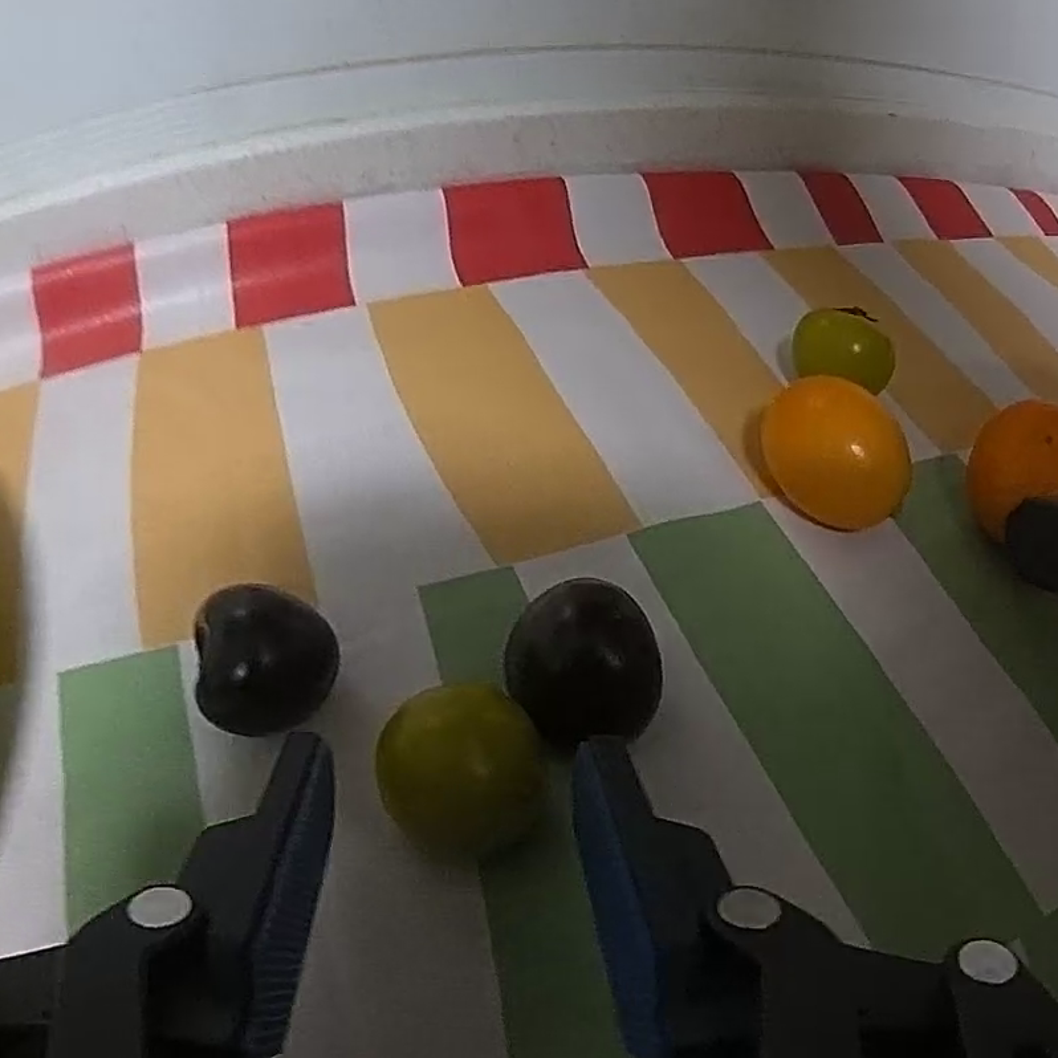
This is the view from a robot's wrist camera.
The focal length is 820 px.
Which way, left or right, should the view swing so the shot moves off the dark purple fruit at column 265, row 651 and onto the green fruit at column 458, row 759?
=> right
Which way would you flick the green fruit at column 458, row 759, right or left from the camera's view, to widen its gap to the dark purple fruit at column 265, row 651?
=> right
